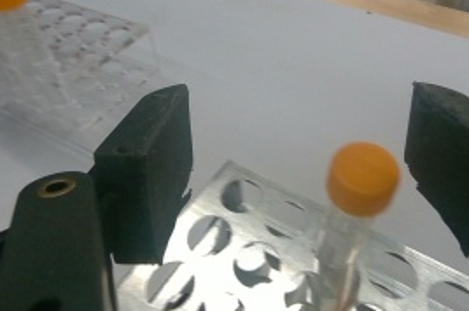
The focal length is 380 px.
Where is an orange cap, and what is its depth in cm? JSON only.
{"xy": [364, 170], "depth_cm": 11.2}
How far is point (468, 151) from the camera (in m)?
0.080
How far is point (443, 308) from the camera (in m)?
0.136
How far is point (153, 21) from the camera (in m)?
0.423
